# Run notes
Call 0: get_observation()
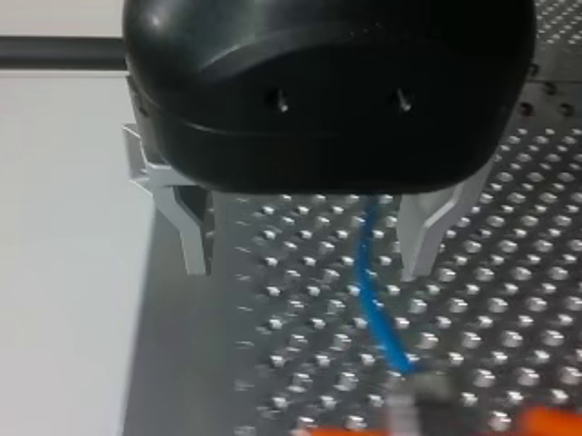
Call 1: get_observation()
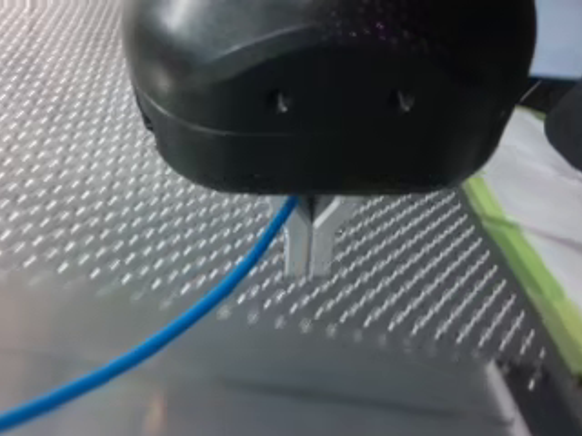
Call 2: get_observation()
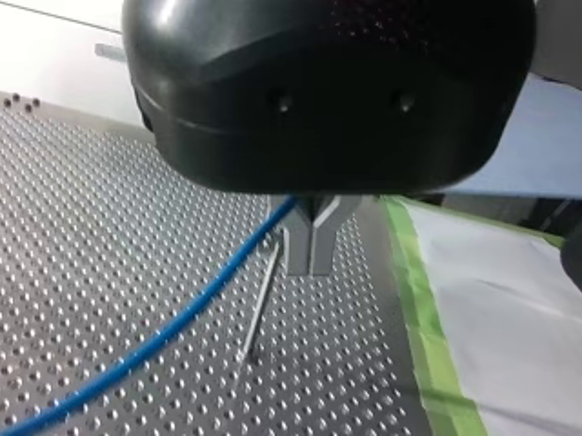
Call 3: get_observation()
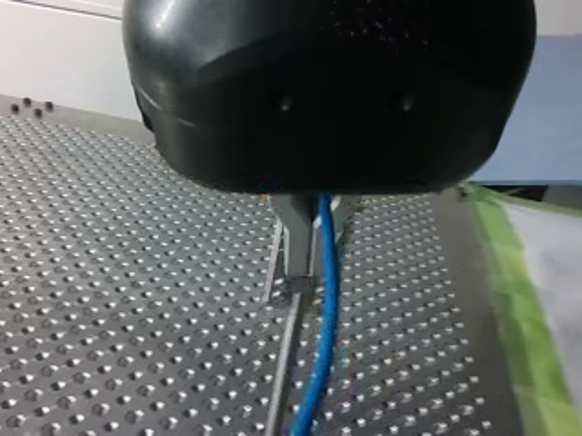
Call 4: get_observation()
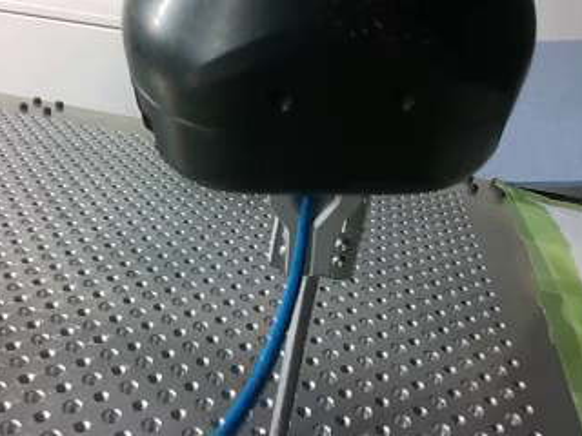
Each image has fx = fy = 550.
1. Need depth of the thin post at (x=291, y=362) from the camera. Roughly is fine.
approximately 23cm
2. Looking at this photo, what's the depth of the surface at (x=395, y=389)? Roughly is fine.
approximately 31cm
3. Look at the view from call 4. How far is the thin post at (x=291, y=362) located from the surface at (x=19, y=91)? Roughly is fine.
approximately 116cm
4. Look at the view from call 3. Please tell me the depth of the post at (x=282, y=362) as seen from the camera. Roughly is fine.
approximately 28cm
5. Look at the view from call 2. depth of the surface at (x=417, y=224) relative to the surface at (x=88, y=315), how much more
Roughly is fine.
approximately 36cm
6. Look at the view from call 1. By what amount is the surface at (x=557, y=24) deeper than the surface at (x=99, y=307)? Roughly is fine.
approximately 86cm
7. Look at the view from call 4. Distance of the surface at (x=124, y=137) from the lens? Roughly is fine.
approximately 62cm
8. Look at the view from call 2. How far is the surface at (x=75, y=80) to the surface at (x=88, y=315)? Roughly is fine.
approximately 96cm
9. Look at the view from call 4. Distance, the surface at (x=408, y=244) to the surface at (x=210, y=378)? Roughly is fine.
approximately 24cm
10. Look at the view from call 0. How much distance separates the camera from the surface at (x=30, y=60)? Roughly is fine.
approximately 50cm
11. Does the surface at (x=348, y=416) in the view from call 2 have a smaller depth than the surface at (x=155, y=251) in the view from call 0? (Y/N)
N
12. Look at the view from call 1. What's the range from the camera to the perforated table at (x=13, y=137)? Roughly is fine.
approximately 44cm
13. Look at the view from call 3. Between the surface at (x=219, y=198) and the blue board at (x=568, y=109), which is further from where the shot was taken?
the blue board at (x=568, y=109)
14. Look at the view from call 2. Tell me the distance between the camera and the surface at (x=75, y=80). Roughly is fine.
approximately 126cm
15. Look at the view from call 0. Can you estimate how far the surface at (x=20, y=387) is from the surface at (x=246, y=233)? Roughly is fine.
approximately 13cm
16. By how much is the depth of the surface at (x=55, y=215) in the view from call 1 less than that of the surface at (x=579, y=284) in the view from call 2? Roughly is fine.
44cm
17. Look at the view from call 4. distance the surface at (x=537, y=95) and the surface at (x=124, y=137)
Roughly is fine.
approximately 60cm
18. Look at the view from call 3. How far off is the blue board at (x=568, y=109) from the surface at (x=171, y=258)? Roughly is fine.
approximately 66cm
